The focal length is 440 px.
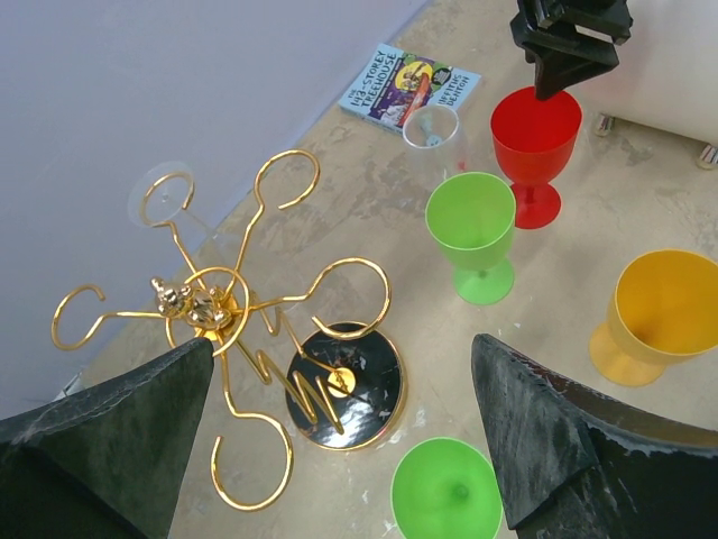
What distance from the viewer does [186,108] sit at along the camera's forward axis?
0.605 metres

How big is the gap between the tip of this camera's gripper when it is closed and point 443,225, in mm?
321

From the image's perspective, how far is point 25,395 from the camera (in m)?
0.659

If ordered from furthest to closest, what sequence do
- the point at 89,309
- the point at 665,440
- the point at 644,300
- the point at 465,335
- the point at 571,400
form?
the point at 89,309, the point at 465,335, the point at 644,300, the point at 571,400, the point at 665,440

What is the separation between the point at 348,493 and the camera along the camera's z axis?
497mm

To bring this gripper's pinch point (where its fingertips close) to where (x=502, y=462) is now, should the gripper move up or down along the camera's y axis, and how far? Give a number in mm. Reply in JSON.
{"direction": "down", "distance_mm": 26}

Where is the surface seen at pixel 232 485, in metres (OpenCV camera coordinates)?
(-0.165, 0.266, 0.542)

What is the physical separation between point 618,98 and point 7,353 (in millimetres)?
852

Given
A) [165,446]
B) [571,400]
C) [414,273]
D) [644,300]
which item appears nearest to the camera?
[571,400]

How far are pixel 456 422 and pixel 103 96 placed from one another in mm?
574

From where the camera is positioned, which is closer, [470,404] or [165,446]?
[165,446]

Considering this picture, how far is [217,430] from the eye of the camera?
22.81 inches

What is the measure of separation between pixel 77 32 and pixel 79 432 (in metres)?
0.566

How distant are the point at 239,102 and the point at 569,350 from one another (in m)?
0.568

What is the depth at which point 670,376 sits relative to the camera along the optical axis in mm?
446

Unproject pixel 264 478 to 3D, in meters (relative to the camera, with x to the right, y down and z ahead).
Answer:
(-0.124, 0.253, 0.534)

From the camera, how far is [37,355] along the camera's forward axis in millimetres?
640

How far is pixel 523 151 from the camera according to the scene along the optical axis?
0.493 metres

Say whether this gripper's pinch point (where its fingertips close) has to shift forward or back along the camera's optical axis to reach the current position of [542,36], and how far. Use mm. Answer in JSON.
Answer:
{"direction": "forward", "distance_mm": 169}

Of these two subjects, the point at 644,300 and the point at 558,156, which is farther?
the point at 558,156

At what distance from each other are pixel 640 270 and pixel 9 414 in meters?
0.813

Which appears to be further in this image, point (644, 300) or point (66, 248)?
point (66, 248)

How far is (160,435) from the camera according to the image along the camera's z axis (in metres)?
0.109

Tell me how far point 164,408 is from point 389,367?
1.395 feet

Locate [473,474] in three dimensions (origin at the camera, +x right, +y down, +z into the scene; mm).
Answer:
(101, 185, 400)

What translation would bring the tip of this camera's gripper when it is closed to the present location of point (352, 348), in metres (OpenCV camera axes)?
(-0.007, 0.069, 0.396)

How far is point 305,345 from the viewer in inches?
22.32
